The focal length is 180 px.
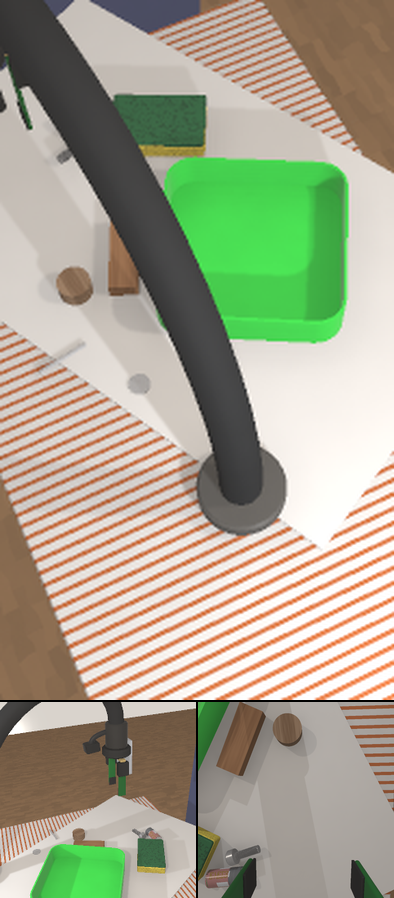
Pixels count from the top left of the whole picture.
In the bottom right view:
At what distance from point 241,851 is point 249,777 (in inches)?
4.23

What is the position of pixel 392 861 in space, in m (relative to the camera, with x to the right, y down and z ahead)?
(0.144, 0.092, 0.266)

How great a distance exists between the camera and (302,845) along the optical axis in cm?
27.0

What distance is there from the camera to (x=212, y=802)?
0.271m

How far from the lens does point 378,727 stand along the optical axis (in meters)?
0.248

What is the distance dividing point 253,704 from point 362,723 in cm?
15.4

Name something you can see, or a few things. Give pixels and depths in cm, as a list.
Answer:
- cylinder (287, 729): 23.3 cm
- block (241, 739): 24.0 cm
- bolt (237, 855): 26.0 cm
- battery (221, 877): 25.7 cm

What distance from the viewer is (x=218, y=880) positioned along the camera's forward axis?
25.6 centimetres

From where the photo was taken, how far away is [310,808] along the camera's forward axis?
0.865 ft

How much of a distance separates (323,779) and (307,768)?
2.8 centimetres

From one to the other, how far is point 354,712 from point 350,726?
1.9cm

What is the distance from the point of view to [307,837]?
26.9cm

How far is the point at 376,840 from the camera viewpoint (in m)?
0.264

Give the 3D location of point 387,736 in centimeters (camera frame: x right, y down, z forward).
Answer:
(12.7, -8.8, 24.9)

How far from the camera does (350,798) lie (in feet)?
0.850
